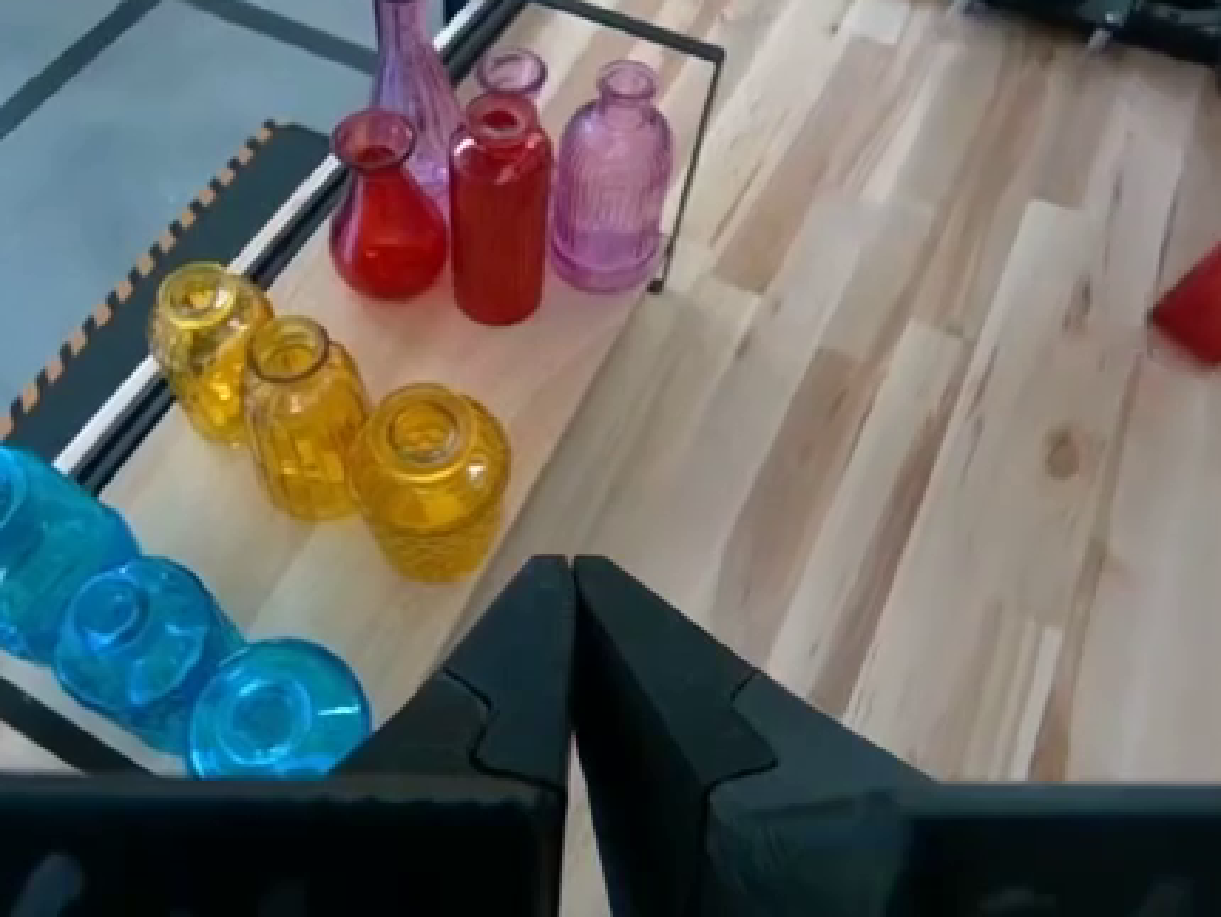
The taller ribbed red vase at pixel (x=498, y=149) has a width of 4.7 cm.
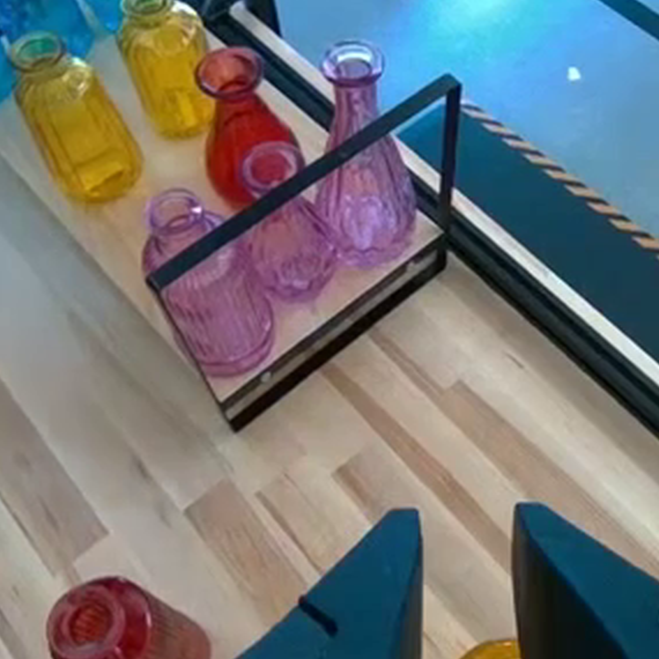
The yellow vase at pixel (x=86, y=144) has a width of 5.8 cm.
